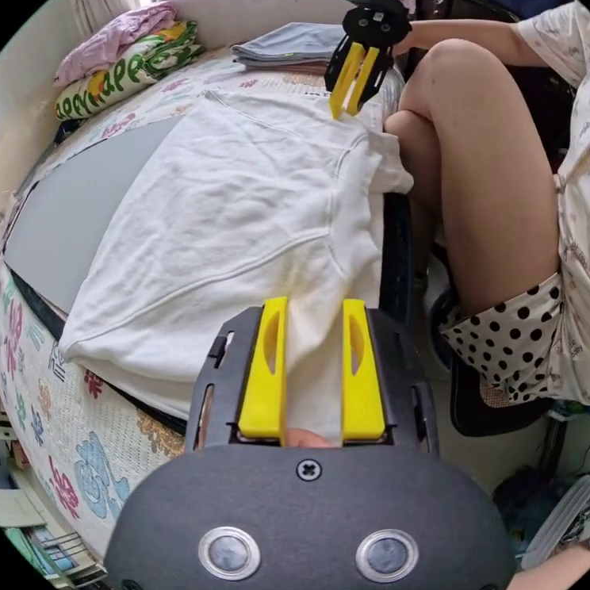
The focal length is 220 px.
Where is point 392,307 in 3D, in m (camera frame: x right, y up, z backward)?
(0.115, -0.015, -0.246)

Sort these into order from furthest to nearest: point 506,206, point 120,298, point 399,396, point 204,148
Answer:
point 204,148 > point 120,298 > point 506,206 > point 399,396

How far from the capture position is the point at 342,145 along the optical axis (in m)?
0.30

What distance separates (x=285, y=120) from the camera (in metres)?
0.35

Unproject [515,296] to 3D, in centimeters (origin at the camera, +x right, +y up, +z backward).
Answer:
(30.8, -0.2, -21.6)

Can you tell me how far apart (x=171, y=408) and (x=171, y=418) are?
1.9 cm

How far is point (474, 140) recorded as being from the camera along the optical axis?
0.655ft

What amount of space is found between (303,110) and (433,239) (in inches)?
19.25

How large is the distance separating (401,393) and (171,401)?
240 mm

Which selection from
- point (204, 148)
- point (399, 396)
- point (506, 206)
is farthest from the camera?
point (204, 148)

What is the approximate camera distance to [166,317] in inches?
9.52

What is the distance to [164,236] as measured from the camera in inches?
11.25

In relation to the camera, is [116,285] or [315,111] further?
[315,111]

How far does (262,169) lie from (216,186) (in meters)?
0.07

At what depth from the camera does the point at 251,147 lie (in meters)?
0.33

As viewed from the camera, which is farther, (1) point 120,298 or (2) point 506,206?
(1) point 120,298

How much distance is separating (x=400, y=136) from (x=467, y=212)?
215 millimetres

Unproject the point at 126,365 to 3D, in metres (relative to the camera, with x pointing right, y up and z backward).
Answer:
(-0.214, -0.086, -0.229)

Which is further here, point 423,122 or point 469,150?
point 423,122

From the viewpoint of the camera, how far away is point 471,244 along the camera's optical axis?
27.3 cm

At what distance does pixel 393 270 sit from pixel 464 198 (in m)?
0.17

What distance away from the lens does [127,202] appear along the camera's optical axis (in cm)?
32.4

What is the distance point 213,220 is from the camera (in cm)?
27.9
